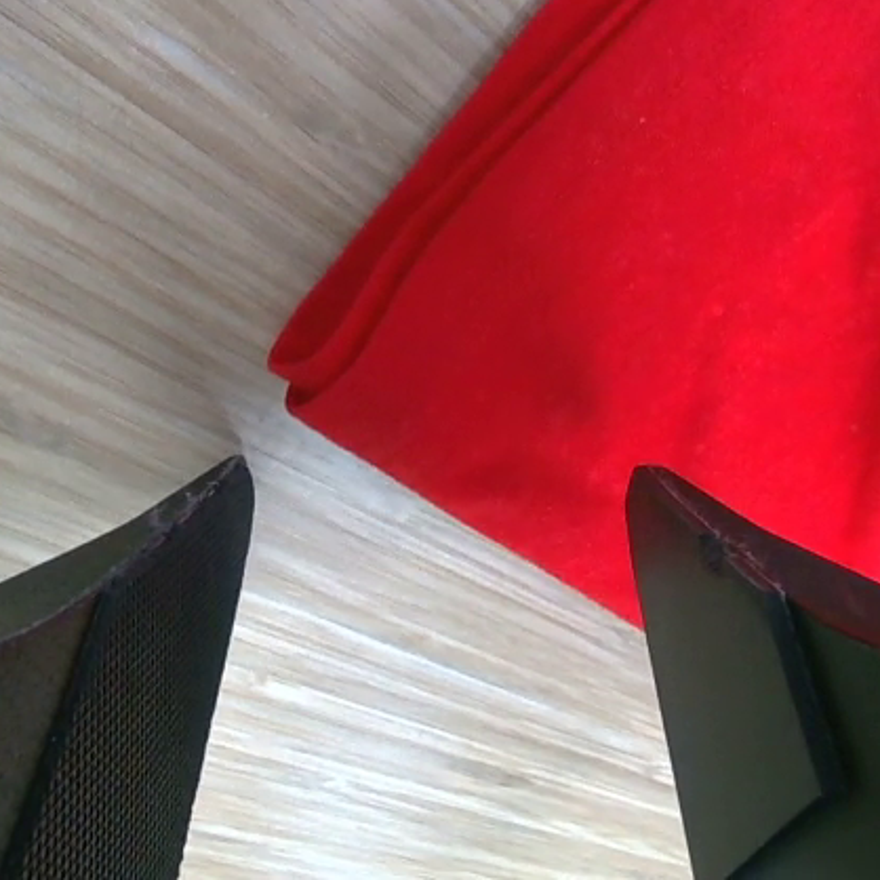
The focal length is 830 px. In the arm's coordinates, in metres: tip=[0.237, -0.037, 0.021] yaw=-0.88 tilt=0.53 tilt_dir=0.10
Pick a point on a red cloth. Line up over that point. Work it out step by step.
Red cloth: at (771, 226)
Where the gripper would land: (425, 448)
Error right in the picture ≈ 0.070 m
Error up in the picture ≈ 0.039 m
Picture right, in the arm's axes = (cos(yaw), sin(yaw)) = (cos(-0.88), sin(-0.88)) = (0.637, -0.771)
Picture up, in the arm's axes = (-sin(yaw), cos(yaw)) = (0.771, 0.637)
Move = error right × picture right + error up × picture up = 0.070 × (0.637, -0.771) + 0.039 × (0.771, 0.637) = (0.075, -0.029) m
Target = tip + move = (0.237, -0.037) + (0.075, -0.029) = (0.312, -0.066) m
Length of the move = √(0.075² + (-0.029)²) = 0.080 m
Already lined up (within 0.02 m)? 0.080 ≥ 0.02, so no
